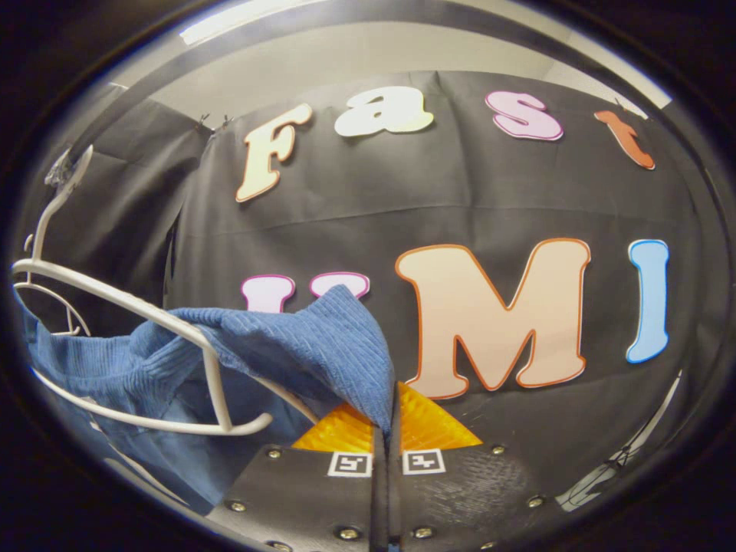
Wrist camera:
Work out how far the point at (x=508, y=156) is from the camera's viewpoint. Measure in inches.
15.4 inches

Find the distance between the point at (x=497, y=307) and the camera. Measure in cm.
36.4 centimeters

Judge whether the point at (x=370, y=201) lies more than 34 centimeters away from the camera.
yes

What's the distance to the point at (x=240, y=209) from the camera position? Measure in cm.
60.9 centimeters

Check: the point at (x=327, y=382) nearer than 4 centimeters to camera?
no

